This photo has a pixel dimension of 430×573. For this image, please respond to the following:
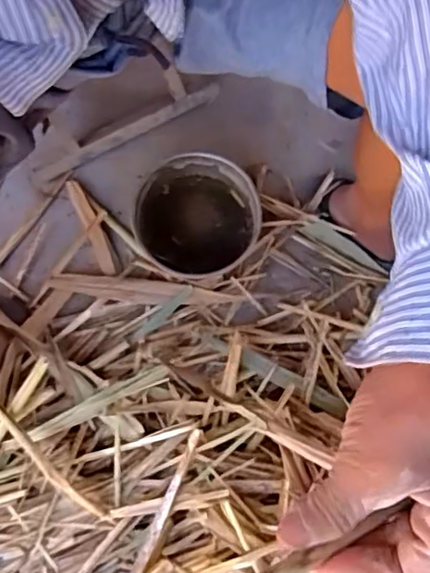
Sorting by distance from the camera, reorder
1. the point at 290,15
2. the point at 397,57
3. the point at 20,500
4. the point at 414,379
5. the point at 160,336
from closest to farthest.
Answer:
the point at 414,379
the point at 397,57
the point at 290,15
the point at 20,500
the point at 160,336

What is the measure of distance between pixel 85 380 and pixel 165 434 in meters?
0.122

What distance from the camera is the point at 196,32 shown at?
49.5 centimetres

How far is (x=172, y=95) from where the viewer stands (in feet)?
2.679

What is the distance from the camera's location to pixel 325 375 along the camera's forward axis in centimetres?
74.8

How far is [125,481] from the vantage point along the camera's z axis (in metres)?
0.720

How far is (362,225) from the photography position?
2.456 feet

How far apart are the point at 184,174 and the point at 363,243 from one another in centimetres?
25.1

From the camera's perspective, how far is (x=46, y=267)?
798 mm

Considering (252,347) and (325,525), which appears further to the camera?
(252,347)

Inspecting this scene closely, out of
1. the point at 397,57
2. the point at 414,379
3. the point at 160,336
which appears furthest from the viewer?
the point at 160,336

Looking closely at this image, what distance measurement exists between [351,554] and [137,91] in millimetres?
691

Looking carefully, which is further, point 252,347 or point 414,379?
point 252,347

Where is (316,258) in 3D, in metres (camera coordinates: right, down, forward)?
(0.137, -0.039, 0.811)

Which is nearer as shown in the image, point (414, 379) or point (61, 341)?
point (414, 379)

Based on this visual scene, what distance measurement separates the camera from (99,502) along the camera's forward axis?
72.2cm

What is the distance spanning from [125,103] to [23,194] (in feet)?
0.626

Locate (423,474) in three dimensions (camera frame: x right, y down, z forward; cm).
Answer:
(8.6, 7.7, 25.6)

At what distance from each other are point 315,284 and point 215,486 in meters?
0.293

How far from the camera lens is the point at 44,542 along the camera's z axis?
2.366ft

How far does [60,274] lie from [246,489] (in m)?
0.358

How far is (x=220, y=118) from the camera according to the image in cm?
85.0

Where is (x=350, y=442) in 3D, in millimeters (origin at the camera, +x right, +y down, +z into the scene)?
(59, 68, 269)
